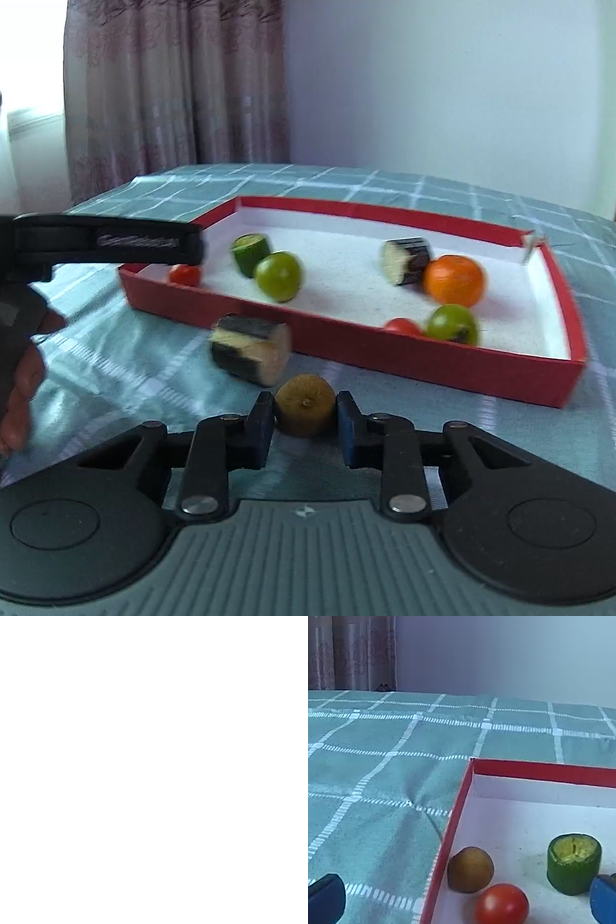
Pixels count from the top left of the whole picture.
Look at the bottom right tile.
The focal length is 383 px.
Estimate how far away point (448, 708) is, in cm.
57.0
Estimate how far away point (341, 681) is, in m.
1.17
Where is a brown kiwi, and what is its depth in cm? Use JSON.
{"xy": [470, 870], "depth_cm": 21.0}
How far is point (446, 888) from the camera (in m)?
0.21
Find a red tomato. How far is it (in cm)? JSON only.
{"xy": [501, 908], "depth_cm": 18.4}
